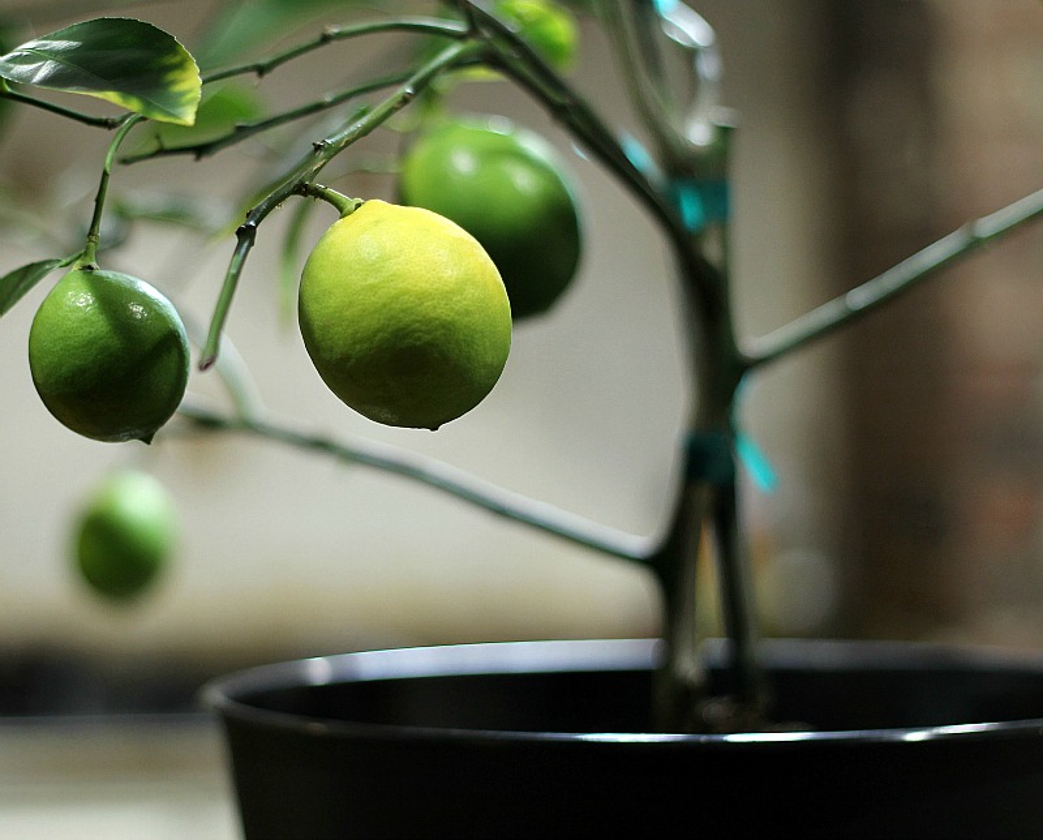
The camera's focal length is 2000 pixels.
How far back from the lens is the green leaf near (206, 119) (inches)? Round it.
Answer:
The depth is 31 inches.
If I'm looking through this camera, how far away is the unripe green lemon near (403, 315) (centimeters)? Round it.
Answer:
About 48 centimeters.
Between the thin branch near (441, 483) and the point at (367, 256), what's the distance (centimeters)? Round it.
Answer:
Around 22 centimeters, point to point.
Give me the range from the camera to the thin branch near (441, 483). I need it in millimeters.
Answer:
Estimated at 694 millimeters.
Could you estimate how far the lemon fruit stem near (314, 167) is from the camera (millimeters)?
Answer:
Its depth is about 497 millimeters.
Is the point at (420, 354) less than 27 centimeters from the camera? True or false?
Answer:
false
